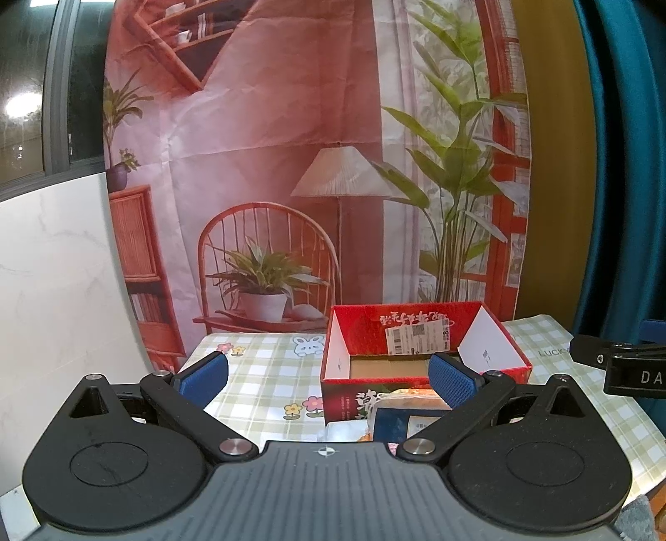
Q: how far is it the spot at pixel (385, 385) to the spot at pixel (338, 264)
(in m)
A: 0.447 meters
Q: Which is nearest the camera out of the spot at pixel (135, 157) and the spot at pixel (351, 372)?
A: The spot at pixel (351, 372)
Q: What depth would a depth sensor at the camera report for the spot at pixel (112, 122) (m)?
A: 0.697 meters
